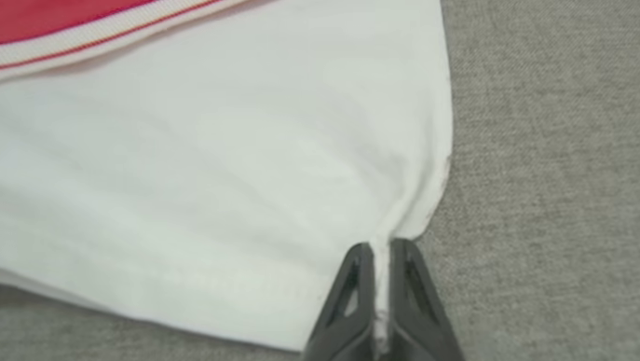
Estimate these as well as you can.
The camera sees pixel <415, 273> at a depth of 0.086 meters.
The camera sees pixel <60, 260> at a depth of 0.104 meters.
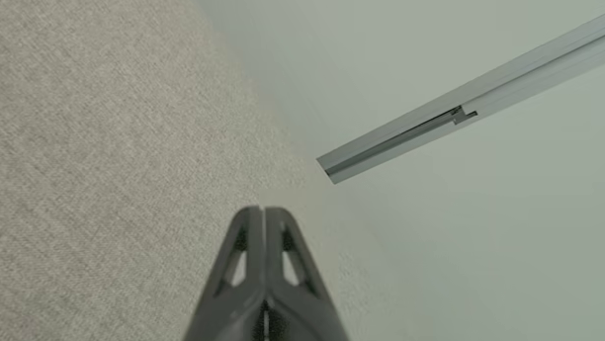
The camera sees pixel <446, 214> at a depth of 0.845 meters.
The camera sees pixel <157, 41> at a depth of 0.274 meters.
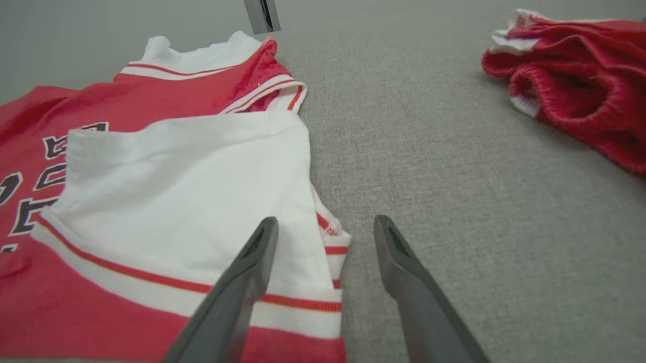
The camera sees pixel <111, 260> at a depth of 0.116 meters.
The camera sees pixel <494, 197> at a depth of 0.125 meters.
